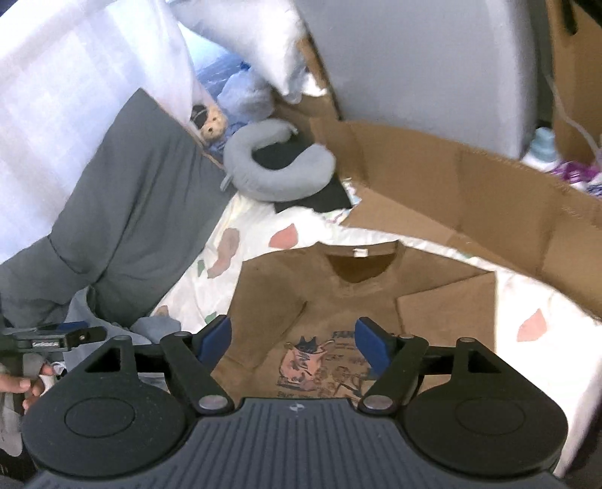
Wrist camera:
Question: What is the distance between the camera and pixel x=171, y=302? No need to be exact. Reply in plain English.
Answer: In camera coordinates, pixel x=171, y=302 has a depth of 74 cm.

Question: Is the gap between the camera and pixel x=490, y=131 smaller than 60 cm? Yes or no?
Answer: yes

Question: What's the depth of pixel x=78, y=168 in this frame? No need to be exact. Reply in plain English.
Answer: Pixel x=78, y=168 lies at roughly 59 cm from the camera.

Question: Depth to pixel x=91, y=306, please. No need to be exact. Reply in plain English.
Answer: Pixel x=91, y=306 is at a depth of 59 cm.

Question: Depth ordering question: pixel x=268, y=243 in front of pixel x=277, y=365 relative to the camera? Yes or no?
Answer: no

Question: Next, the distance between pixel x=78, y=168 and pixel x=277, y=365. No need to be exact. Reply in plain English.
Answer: From pixel x=78, y=168 to pixel x=277, y=365 it is 75 cm.

